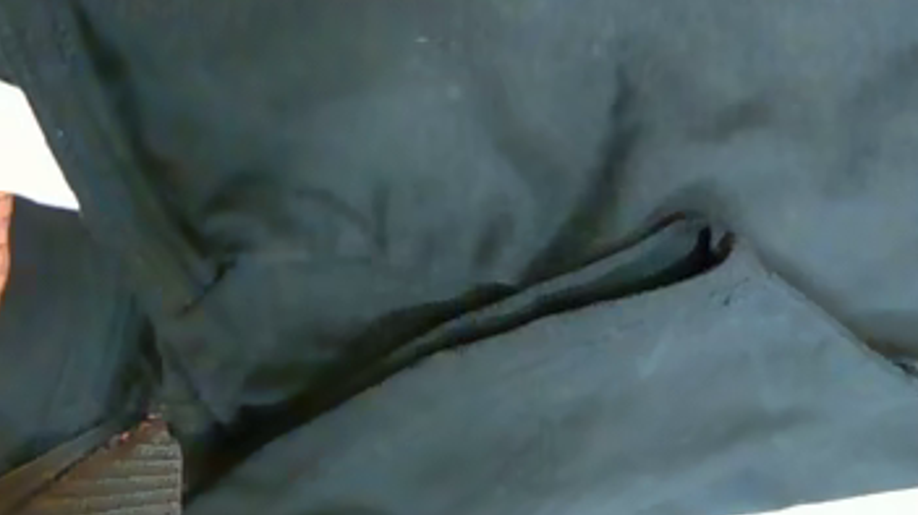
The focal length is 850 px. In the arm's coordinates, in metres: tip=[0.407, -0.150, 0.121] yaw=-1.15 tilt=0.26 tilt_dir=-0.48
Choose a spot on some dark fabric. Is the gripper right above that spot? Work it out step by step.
Dark fabric: at (676, 160)
Where the gripper would land: (484, 167)
Gap right in the picture ≈ 0.047 m
Gap up in the picture ≈ 0.000 m
Picture right, in the arm's axes = (cos(yaw), sin(yaw)) = (cos(-1.15), sin(-1.15)) = (0.408, -0.913)
Picture up, in the arm's axes = (-sin(yaw), cos(yaw)) = (0.913, 0.408)
Move = gap right × picture right + gap up × picture up = 0.047 × (0.408, -0.913) + 0.000 × (0.913, 0.408) = (0.019, -0.043) m
Target = tip + move = (0.407, -0.150) + (0.019, -0.043) = (0.426, -0.193) m
Distance to move = √(0.019² + (-0.043)²) = 0.047 m
Lined up (within 0.02 m)? 0.047 ≥ 0.02, so no
